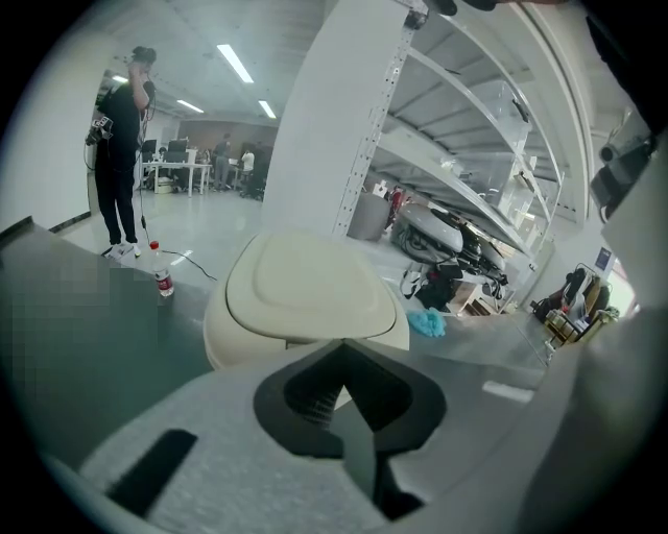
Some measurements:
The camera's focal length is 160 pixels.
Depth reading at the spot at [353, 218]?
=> approx. 28.0 in
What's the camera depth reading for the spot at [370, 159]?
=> approx. 18.2 in
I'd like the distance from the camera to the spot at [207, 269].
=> approx. 44.9 in
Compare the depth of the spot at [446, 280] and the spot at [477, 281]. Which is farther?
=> the spot at [477, 281]
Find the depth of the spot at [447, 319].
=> approx. 36.4 in
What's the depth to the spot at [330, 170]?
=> approx. 15.3 in
